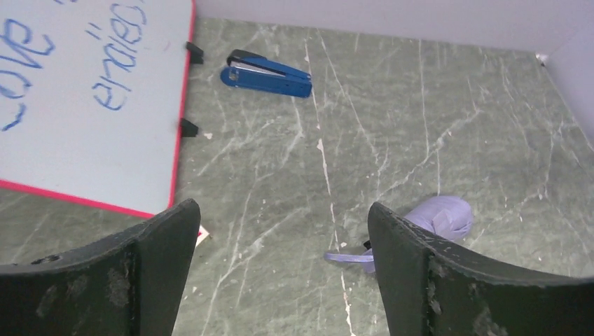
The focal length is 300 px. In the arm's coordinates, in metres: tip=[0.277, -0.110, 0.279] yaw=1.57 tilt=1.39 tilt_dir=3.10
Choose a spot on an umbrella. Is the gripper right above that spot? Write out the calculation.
Umbrella: pixel (441, 217)
Going straight down, the gripper lands at: (245, 284)
Gap right in the image ≈ 0.253 m
Gap up in the image ≈ 0.087 m
Image right, in the arm's axes = (cos(yaw), sin(yaw)) = (cos(1.57), sin(1.57)) = (0.001, 1.000)
Image up, in the arm's axes = (-sin(yaw), cos(yaw)) = (-1.000, 0.001)
Move = gap right × image right + gap up × image up = 0.253 × (0.001, 1.000) + 0.087 × (-1.000, 0.001) = (-0.087, 0.253) m
Goal = tip + move = (0.277, -0.110) + (-0.087, 0.253) = (0.190, 0.143) m
Distance to move = √((-0.087)² + 0.253²) = 0.268 m
Lined up (within 0.02 m)? 0.268 ≥ 0.02, so no
